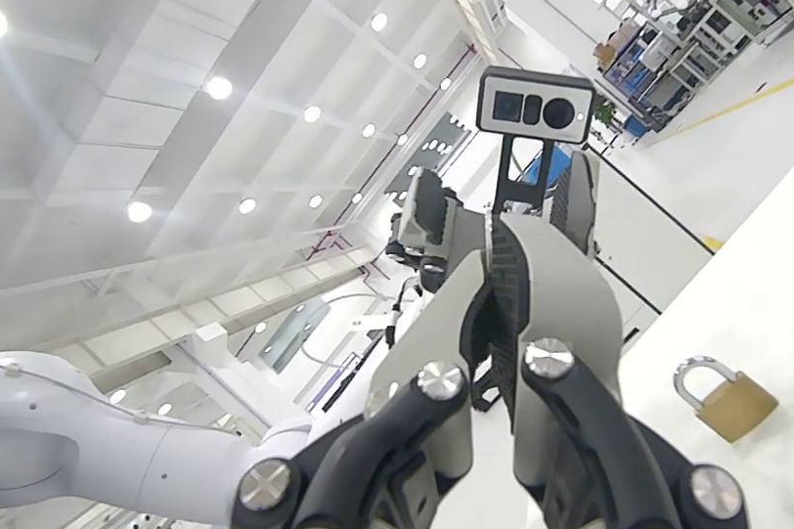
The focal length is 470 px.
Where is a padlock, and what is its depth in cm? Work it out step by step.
Location: (727, 402)
Edges: (701, 420), (739, 372)
Apparent size = sqrt((739 - 701)^2 + (420 - 372)^2) = 61 px
True size: about 4.2 cm
Depth = focal length * true size / apparent size = 470 * 4.2 / 61 = 32.4 cm
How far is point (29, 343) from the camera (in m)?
3.998
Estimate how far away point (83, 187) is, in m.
3.547
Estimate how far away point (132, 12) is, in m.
3.088
